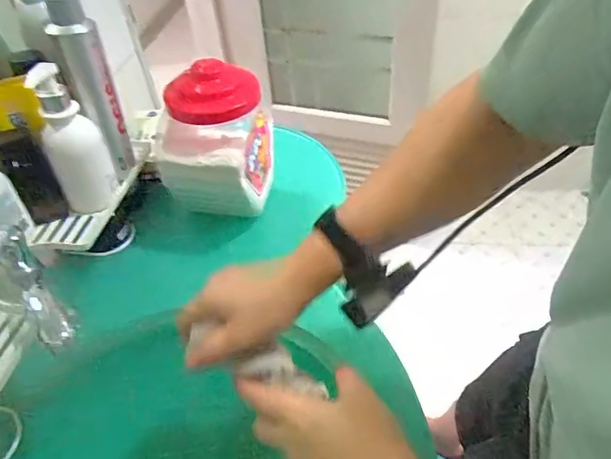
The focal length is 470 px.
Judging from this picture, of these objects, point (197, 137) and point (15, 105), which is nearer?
point (15, 105)

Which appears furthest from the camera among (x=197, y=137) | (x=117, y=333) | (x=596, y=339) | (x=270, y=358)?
(x=197, y=137)

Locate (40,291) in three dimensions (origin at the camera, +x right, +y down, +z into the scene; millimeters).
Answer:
(-252, 59, 449)

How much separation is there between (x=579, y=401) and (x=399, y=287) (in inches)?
5.79

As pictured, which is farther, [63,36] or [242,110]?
[242,110]

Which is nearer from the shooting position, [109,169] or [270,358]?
[270,358]

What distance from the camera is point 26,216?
53.2cm

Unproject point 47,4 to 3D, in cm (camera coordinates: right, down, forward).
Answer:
(-26.5, -23.1, 48.7)

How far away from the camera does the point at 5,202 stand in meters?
0.499

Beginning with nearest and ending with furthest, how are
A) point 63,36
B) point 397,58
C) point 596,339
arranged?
point 596,339, point 63,36, point 397,58

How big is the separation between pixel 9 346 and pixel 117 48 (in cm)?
54.1

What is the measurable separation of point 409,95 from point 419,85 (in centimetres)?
5.0

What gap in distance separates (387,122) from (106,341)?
3.767 feet

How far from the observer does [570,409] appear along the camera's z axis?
1.034 ft

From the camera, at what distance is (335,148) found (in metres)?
1.567

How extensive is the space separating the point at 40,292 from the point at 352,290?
295mm

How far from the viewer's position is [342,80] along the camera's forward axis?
136.7 cm

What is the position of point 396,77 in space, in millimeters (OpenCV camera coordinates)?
(263, -440, 1371)

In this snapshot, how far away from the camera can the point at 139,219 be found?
25.16 inches

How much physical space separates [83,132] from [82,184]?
6.3 cm

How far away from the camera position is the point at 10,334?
458 millimetres

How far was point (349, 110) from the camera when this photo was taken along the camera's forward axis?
1.472m

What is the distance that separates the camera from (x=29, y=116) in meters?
0.508
